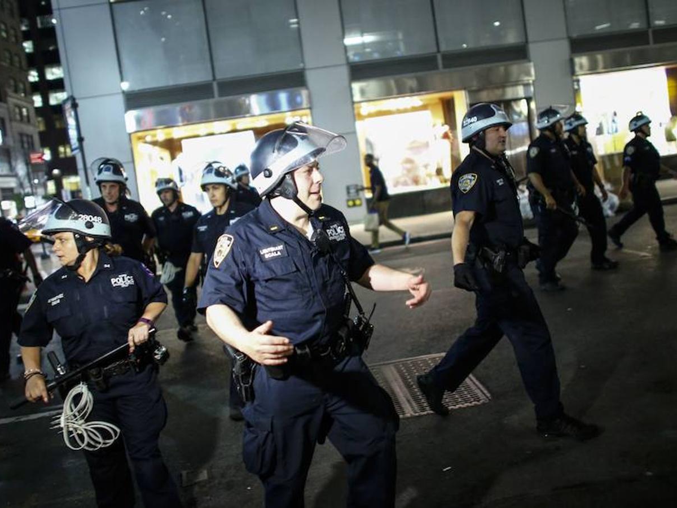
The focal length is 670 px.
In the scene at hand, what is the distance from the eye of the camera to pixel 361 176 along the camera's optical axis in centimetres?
1966

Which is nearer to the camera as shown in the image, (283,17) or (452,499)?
(452,499)

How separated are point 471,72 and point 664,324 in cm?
1471

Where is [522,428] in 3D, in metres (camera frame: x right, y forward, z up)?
(1.23, 4.46, -1.17)

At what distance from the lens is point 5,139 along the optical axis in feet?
226

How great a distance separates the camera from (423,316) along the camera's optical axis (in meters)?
8.01

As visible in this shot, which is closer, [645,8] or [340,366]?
[340,366]

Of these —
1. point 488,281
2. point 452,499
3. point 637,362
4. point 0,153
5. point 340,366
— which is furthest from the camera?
point 0,153

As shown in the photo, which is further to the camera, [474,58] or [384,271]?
[474,58]

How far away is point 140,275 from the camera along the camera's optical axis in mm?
3948

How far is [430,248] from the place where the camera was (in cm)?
1399

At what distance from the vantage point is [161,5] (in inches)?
765

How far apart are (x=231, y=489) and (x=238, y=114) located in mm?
16051

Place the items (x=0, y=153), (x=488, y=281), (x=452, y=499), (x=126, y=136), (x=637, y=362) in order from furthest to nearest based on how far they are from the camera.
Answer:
(x=0, y=153) > (x=126, y=136) > (x=637, y=362) > (x=488, y=281) > (x=452, y=499)

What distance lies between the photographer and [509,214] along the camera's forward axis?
448cm

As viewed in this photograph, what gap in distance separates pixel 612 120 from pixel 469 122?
17.4 m

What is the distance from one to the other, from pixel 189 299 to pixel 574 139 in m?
5.89

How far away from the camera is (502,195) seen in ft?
14.5

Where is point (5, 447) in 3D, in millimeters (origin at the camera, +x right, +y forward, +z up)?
(-2759, 5615, -1601)

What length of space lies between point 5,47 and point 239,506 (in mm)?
81736

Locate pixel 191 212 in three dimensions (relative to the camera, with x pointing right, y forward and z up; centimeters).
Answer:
(-191, 873, 54)

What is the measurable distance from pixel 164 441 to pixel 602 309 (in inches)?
184

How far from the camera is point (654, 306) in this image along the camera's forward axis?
22.7 ft
